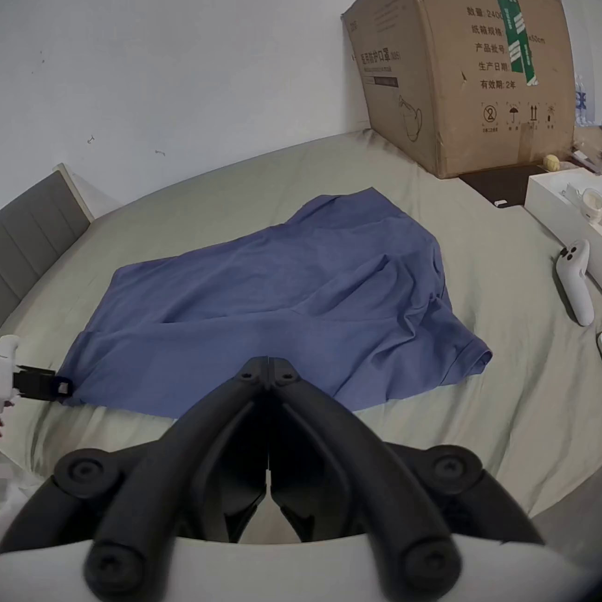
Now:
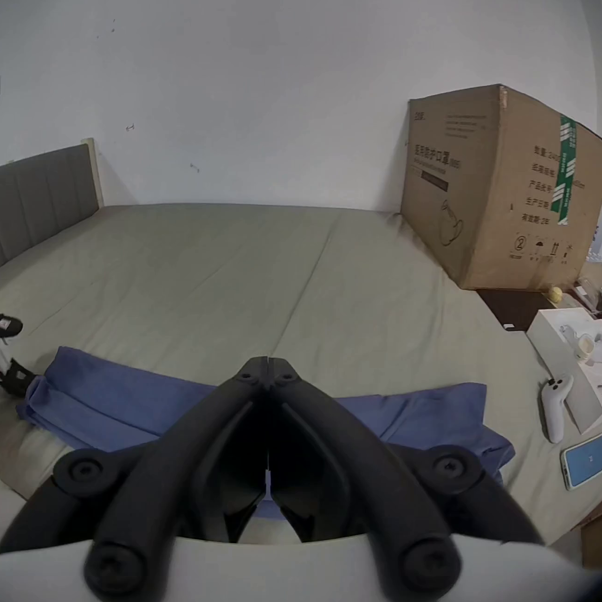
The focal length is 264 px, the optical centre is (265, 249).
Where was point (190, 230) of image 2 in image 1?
[168, 210]
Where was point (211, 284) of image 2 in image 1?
[185, 248]
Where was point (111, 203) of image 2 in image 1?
[99, 215]
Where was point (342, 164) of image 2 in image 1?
[296, 99]
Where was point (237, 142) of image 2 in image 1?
[189, 115]
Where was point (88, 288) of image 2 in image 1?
[86, 291]
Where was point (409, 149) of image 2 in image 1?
[358, 62]
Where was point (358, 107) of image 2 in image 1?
[292, 40]
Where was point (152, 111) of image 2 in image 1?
[104, 118]
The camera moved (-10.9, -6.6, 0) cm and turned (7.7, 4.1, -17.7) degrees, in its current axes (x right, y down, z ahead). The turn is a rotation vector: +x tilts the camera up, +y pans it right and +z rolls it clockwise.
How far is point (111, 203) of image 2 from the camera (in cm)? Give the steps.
Match in image 1: (99, 215)
Lens distortion: too large to triangulate
Depth by eye: about 128.0 cm
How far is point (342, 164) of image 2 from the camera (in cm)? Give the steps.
Match in image 1: (296, 99)
Lens distortion: too large to triangulate
Depth by eye: about 104.6 cm
